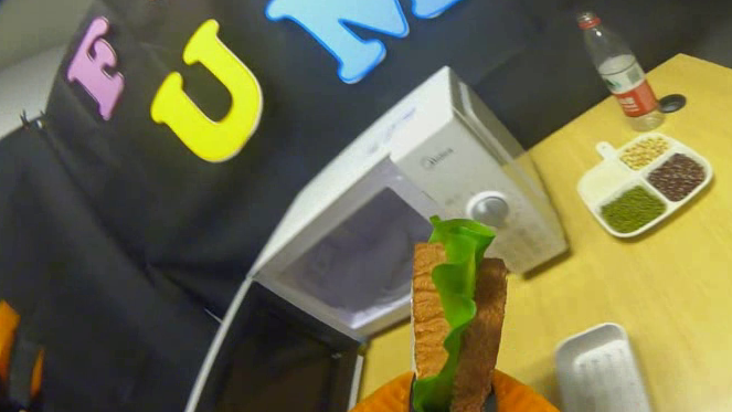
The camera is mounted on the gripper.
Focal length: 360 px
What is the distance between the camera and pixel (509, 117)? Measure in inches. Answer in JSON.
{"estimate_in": 25}
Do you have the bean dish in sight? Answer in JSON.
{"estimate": true}
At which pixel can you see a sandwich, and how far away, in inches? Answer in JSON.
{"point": [455, 324], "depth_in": 4}
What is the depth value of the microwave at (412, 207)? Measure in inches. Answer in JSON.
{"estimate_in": 16}
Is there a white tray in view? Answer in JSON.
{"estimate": true}
